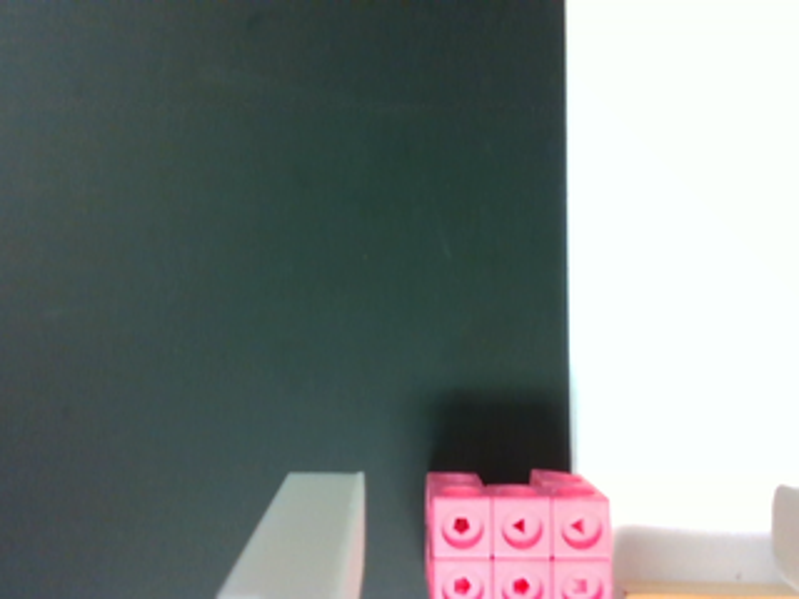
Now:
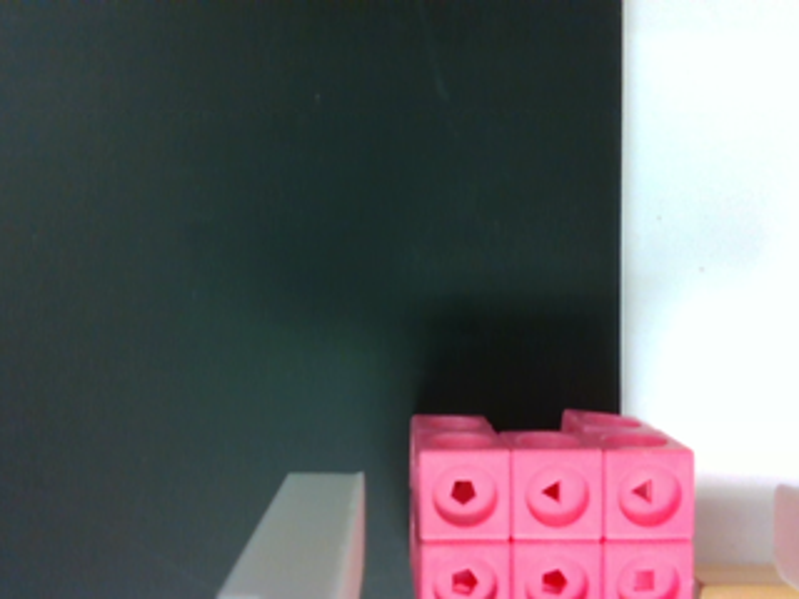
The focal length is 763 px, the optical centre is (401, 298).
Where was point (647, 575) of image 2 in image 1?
[582, 582]
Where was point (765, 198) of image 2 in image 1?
[668, 323]
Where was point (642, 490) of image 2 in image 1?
[577, 525]
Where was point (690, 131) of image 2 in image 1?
[615, 278]
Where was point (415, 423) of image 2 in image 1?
[429, 478]
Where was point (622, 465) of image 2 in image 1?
[564, 508]
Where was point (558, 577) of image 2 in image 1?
[523, 583]
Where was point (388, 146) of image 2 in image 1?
[410, 288]
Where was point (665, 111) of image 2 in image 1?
[598, 264]
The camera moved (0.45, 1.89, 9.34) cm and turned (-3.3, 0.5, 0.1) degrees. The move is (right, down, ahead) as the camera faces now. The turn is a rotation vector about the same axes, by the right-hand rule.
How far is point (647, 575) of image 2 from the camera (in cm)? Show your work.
Same point in image 1: (582, 582)
Lens distortion: small
With the camera's turn undone = (582, 582) rotated by (3.3, -0.5, -0.1) degrees = (572, 532)
Disparity in x = 572 - 647 = -75 px
Pixels from centre = 572 - 401 = 171 px
Depth = (focal length · move right - pixels from centre · move ahead) / disparity = (763 · 0.45 - 171 · 9.34) / (-75) = (343.35 - 1597.14) / (-75) = -1253.79 / (-75) = 16.7 cm
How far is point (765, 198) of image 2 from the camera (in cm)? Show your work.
Same point in image 1: (668, 323)
Lens distortion: small
With the camera's turn undone = (668, 323) rotated by (3.3, -0.5, -0.1) degrees = (660, 279)
Disparity in x = 660 - 765 = -105 px
Pixels from centre = 660 - 401 = 259 px
Depth = (focal length · move right - pixels from centre · move ahead) / disparity = (763 · 0.45 - 259 · 9.34) / (-105) = (343.35 - 2419.06) / (-105) = -2075.71 / (-105) = 19.8 cm
